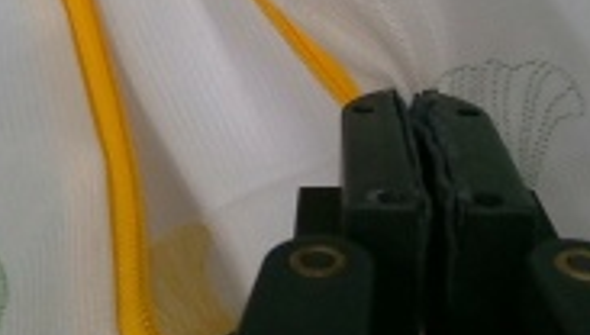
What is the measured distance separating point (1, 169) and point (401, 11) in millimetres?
80

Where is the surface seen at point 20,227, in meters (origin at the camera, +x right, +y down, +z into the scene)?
(-0.050, 0.011, 0.134)

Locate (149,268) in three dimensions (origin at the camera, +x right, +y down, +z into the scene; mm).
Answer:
(-26, 18, 130)

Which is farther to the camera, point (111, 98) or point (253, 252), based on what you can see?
point (111, 98)

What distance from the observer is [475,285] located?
75mm

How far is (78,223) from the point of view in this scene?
0.435 feet

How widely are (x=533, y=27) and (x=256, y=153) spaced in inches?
2.28

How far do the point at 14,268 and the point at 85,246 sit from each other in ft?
0.04

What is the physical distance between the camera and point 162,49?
13.4 centimetres

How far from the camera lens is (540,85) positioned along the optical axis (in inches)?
4.91

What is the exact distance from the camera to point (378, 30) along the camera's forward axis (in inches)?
4.47

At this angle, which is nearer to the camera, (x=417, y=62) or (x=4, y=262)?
(x=417, y=62)

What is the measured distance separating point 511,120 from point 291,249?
0.219ft

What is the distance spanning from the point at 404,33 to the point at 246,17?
3.5cm

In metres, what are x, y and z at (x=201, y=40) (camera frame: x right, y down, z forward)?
(-0.018, -0.024, 0.133)

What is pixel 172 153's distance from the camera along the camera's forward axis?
0.13 metres

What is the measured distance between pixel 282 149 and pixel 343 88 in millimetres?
15

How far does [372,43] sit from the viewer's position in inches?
4.50

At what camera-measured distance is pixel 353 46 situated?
115mm

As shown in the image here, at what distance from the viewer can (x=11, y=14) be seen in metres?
0.14
